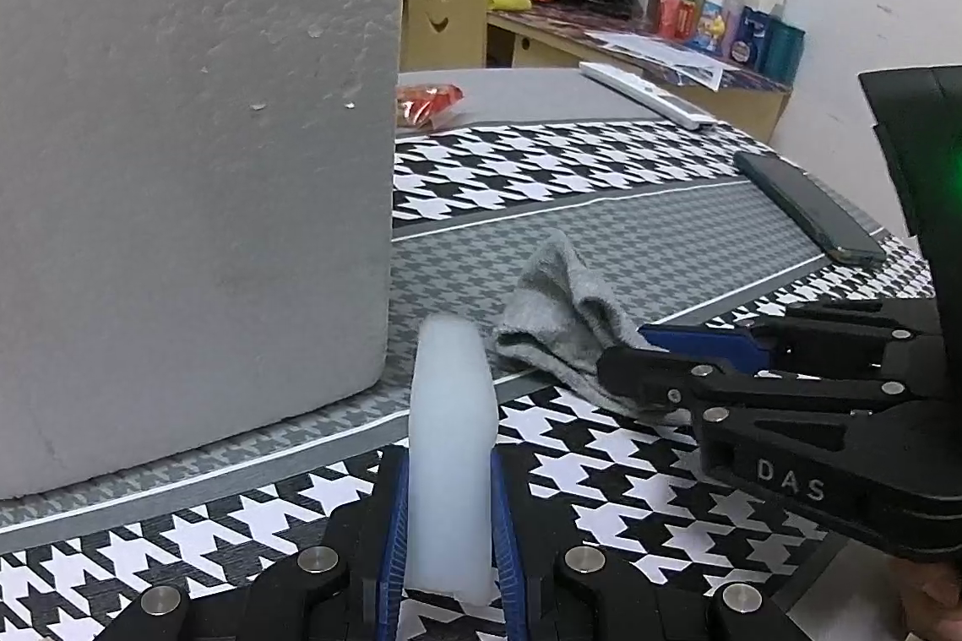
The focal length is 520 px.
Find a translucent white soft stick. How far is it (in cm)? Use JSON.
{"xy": [451, 429], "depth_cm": 11.9}
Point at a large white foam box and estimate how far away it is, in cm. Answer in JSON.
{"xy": [89, 185], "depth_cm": 9.0}
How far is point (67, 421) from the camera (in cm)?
12.4
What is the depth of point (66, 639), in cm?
10.2
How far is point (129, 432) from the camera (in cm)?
14.0
